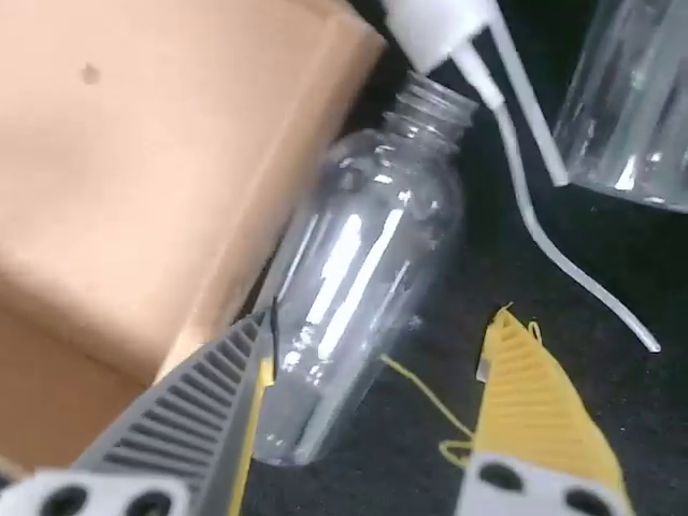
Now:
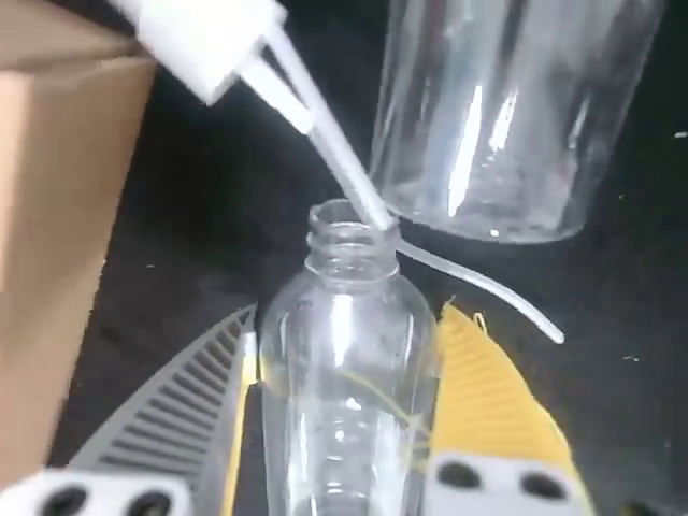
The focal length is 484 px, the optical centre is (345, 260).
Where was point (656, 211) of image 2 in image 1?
out of view
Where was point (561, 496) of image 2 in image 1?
on the gripper
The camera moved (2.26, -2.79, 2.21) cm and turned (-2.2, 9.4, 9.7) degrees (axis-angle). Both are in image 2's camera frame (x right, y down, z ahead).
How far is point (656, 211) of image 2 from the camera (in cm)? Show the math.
In image 1: out of view, so can't triangulate
Depth by eye ≈ 14.8 cm
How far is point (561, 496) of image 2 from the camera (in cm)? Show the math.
In image 1: it moves with the camera, so can't triangulate
Depth by eye ≈ 7.5 cm
